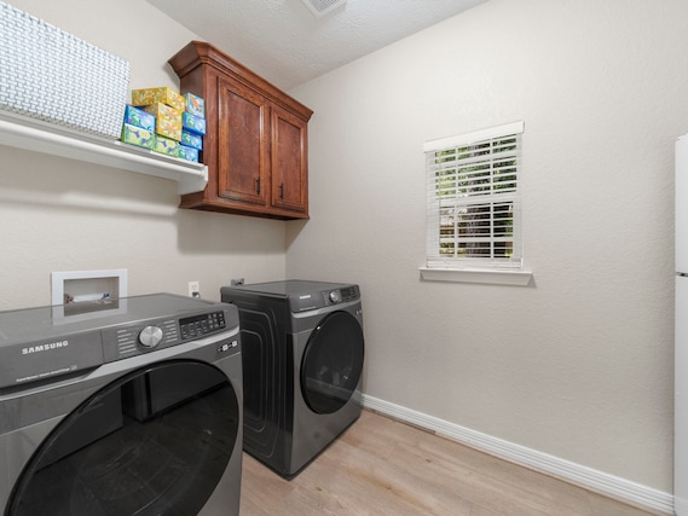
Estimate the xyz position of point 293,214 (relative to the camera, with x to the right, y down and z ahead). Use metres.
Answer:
(-0.38, -0.33, 2.21)

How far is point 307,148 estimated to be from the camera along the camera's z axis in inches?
92.7

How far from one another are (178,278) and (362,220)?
125 cm

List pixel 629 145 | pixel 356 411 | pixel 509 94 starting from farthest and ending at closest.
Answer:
pixel 356 411, pixel 509 94, pixel 629 145

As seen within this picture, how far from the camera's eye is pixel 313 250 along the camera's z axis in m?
2.36

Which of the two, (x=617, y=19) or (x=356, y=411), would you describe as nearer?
(x=617, y=19)

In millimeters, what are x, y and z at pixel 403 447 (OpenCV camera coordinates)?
(353, 1113, 1666)

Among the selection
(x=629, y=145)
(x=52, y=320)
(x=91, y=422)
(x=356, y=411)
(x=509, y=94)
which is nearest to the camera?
(x=91, y=422)

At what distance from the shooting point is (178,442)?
0.98 meters

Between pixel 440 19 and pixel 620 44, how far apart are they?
95 centimetres

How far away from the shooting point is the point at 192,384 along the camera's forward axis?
999mm

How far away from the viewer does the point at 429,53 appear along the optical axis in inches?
69.9

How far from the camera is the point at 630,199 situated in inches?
48.9

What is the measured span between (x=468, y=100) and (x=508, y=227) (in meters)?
0.78

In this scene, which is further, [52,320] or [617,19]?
[617,19]

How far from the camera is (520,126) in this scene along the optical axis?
148cm

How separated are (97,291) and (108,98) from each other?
0.92 metres

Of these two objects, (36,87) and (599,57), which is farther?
(599,57)

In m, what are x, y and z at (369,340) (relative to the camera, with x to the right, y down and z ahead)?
(0.19, 0.60, 2.08)

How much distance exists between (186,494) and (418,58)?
246 centimetres

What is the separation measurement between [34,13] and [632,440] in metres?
3.29

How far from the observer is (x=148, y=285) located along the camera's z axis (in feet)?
5.54

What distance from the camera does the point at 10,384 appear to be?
69 cm
